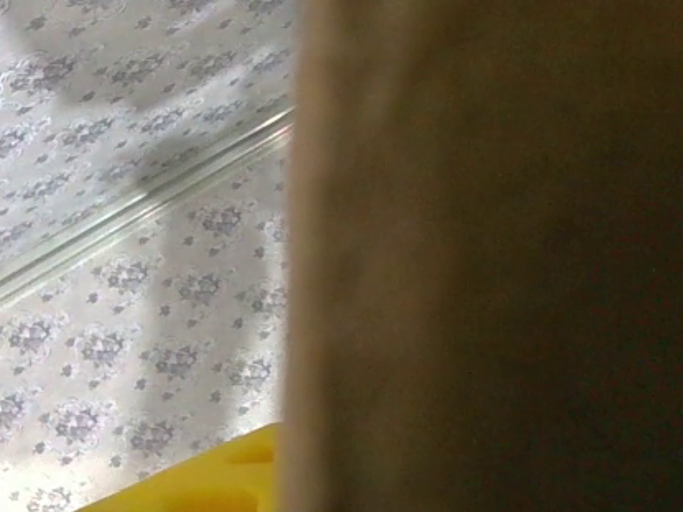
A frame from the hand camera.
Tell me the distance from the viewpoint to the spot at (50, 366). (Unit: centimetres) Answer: 73.0 cm.
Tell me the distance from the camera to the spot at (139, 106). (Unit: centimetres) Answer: 57.1 cm.
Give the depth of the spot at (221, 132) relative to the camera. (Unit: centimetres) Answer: 74.9 cm.
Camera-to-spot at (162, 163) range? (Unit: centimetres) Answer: 72.5 cm.
